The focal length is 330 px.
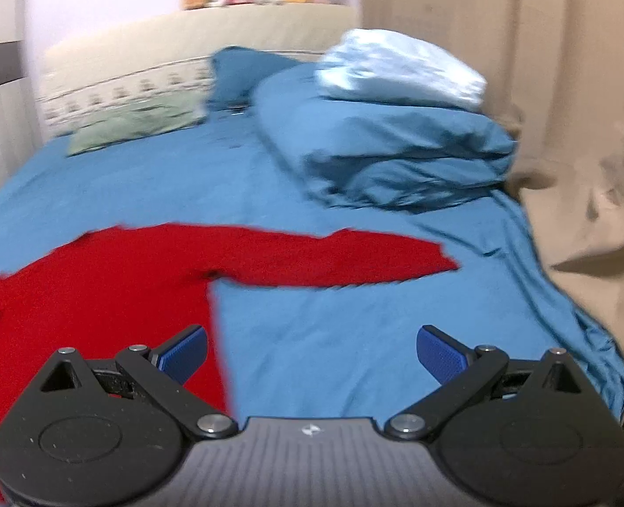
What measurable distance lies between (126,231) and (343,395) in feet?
1.73

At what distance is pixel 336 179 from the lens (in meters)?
0.62

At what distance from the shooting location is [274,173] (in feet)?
2.52

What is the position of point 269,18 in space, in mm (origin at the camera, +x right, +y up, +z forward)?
(-220, 1233, 1378)

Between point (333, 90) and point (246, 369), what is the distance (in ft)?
2.05

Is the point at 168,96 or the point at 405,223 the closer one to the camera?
the point at 405,223

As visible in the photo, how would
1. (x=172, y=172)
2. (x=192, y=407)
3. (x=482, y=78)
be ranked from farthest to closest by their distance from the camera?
(x=172, y=172) → (x=482, y=78) → (x=192, y=407)

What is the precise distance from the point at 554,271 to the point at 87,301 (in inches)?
31.86

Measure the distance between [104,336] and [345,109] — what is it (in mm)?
615

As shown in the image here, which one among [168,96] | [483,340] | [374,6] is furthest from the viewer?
[168,96]

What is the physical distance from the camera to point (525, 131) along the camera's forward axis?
0.62 metres

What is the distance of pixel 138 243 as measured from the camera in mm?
561

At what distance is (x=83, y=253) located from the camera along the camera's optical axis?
0.54 meters

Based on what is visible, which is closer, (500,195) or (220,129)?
(500,195)

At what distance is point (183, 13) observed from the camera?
127.0cm

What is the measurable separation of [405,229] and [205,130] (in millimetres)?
941

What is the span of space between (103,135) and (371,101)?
115.3cm

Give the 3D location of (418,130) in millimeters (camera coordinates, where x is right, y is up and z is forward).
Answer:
(219, 253, 614)

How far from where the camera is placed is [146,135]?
1185 mm

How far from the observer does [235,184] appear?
2.456 ft

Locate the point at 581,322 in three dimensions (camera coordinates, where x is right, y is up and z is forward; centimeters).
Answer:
(45.0, -11.3, 39.7)

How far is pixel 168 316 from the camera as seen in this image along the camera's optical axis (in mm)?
422

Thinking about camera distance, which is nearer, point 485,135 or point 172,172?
point 485,135
